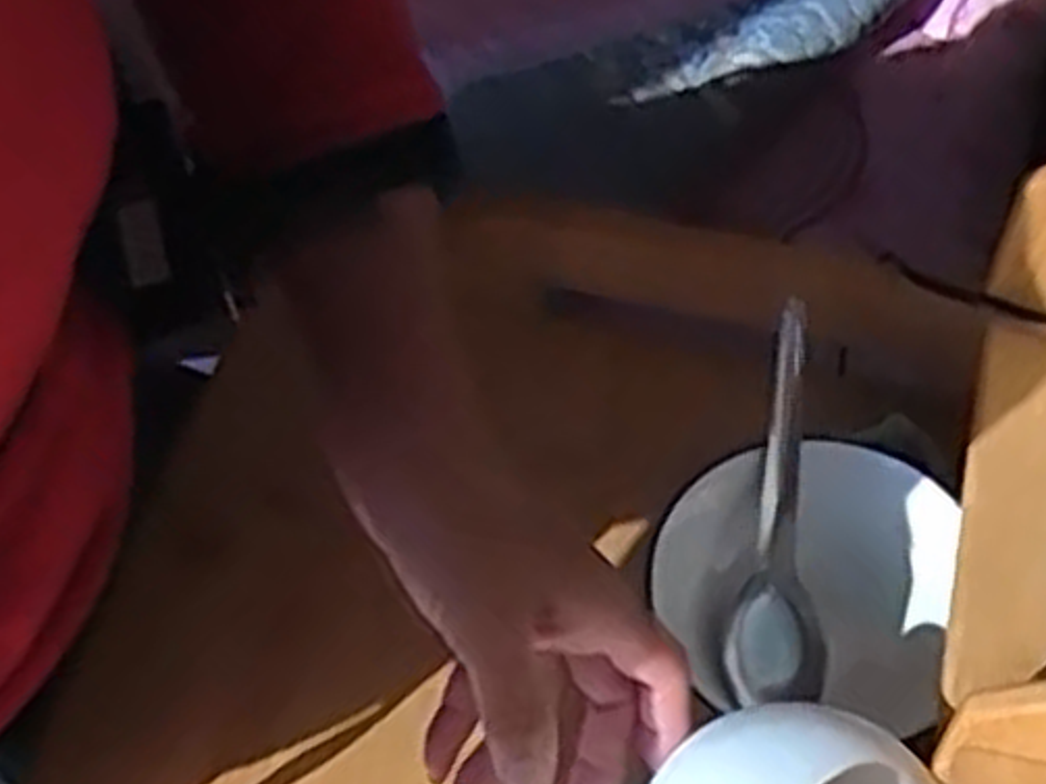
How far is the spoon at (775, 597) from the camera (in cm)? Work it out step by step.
Edges: (787, 300), (785, 702)
Real size across the view ≈ 15.1 cm
Size in pixels = √((787 - 785)² + (702 - 300)²) = 402 px
Focal length ≈ 1500 px
Depth = focal length × real size / size in pixels = 1500 × 15.1 / 402 = 56.3 cm
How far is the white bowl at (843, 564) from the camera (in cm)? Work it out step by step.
Edges: (647, 587), (952, 587)
Real size across the view ≈ 11.6 cm
Size in pixels = 952 - 647 = 305 px
Depth = focal length × real size / size in pixels = 1500 × 11.6 / 305 = 57.0 cm
